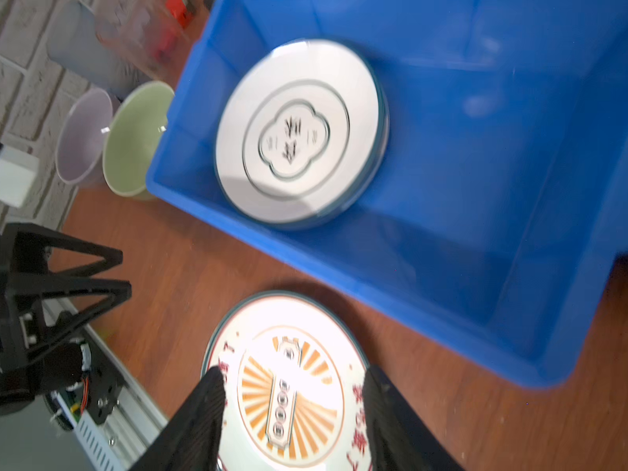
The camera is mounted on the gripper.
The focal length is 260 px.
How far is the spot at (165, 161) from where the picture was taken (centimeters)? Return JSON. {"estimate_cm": 28.4}
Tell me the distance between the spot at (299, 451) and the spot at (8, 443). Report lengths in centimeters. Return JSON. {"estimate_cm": 59.5}
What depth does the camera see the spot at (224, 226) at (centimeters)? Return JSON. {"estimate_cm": 23.4}
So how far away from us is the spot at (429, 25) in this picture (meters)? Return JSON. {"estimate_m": 0.252}
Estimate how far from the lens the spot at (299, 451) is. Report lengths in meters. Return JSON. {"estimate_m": 0.271}
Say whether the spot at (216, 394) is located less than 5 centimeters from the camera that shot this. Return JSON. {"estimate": false}
